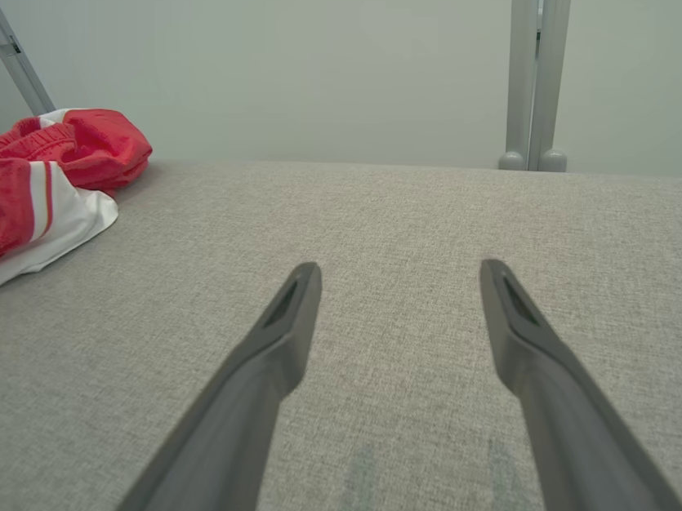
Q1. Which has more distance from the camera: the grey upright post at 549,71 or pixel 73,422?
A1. The grey upright post at 549,71

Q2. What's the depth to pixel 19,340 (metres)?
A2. 0.240 metres

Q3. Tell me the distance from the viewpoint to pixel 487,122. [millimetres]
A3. 592 millimetres

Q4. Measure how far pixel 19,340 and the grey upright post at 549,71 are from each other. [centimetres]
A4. 62.7 centimetres

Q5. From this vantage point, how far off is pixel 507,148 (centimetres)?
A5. 60.6 centimetres

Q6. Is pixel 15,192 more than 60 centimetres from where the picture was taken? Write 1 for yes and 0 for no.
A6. 0

